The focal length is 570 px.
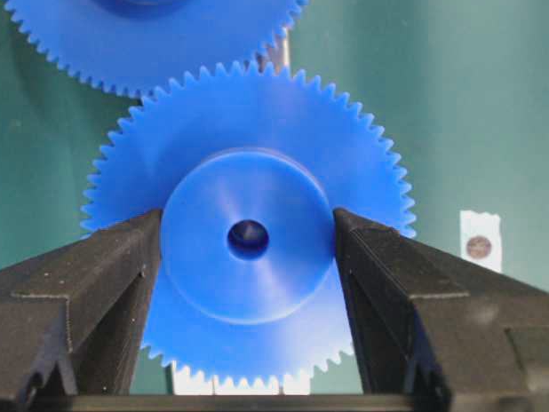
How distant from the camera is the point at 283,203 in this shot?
145 millimetres

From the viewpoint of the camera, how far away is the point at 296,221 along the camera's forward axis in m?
0.146

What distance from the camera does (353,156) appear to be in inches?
6.29

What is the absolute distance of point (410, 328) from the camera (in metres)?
0.095

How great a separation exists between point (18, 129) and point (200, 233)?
16.5 centimetres

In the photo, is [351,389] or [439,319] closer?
[439,319]

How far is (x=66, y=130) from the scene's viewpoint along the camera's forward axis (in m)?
0.266

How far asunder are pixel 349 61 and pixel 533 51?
8.0cm

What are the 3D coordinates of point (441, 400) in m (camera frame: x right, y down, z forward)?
(0.023, 0.026, 0.077)

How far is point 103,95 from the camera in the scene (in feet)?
0.867

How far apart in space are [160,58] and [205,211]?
0.090 meters

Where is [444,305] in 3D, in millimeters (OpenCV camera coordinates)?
(28, 17, 94)

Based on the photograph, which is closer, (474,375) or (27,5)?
(474,375)

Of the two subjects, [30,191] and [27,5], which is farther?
[30,191]

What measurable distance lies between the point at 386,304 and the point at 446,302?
1.3 cm

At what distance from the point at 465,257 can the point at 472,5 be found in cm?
11.1

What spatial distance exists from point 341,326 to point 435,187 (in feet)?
0.383

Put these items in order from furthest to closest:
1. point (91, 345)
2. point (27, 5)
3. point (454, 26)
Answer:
point (454, 26) → point (27, 5) → point (91, 345)

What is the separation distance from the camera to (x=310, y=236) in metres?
0.147

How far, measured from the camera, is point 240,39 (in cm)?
20.8

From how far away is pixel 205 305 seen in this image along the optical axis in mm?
151

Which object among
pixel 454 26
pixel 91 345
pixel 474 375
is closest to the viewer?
pixel 474 375

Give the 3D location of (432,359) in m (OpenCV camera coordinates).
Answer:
(0.023, 0.023, 0.084)
